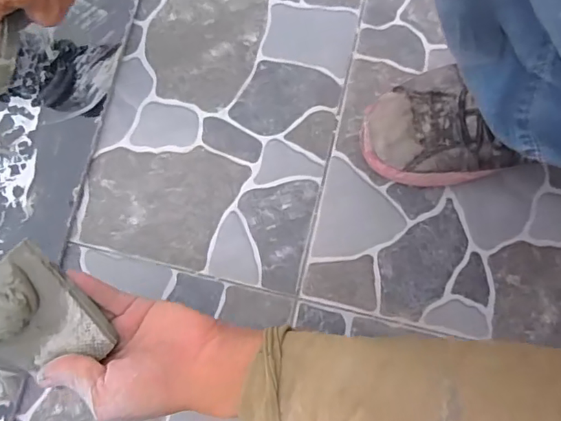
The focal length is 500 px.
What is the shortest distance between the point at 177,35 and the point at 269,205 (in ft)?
0.664

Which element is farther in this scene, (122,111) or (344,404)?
(122,111)

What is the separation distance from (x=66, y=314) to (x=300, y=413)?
0.568ft

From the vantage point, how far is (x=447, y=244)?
490mm

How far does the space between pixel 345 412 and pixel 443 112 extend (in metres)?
0.287

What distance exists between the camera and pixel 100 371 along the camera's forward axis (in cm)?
33.6

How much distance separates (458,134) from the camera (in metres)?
0.446

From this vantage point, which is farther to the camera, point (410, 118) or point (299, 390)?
point (410, 118)

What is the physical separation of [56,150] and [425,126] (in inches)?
13.90

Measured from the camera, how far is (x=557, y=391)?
279 millimetres

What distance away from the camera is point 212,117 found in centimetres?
50.2

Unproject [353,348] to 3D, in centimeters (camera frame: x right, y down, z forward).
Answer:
(4.7, 8.9, 32.5)

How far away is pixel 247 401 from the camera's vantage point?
0.315 meters

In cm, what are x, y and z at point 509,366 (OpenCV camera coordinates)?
(13.2, 9.0, 29.4)

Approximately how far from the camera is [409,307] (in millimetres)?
477

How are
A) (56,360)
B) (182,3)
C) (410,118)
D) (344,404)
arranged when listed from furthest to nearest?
(182,3) > (410,118) > (56,360) > (344,404)

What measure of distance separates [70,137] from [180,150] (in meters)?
0.109

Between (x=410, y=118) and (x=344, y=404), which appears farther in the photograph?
(x=410, y=118)

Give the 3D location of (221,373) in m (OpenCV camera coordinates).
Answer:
(-0.038, 0.105, 0.322)

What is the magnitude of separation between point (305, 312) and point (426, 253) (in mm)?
130

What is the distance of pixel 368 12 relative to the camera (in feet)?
1.724

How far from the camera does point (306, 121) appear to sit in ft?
1.655

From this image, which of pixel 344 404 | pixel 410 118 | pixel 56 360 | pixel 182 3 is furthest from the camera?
pixel 182 3
